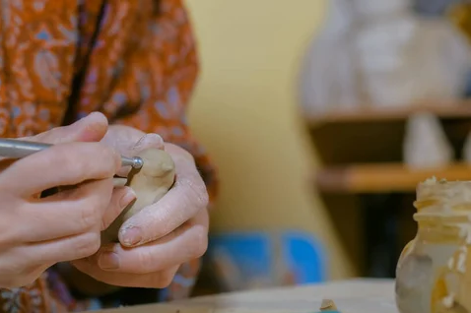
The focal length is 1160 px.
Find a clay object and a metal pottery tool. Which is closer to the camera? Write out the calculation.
Clay object: pixel (145, 187), depth ≈ 71.3 cm
Metal pottery tool: pixel (13, 147), depth ≈ 61.2 cm
Depths: 61.2 < 71.3
Closer: metal pottery tool
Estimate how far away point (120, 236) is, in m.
0.707
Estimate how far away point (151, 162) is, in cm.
70.8
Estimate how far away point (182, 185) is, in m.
0.740
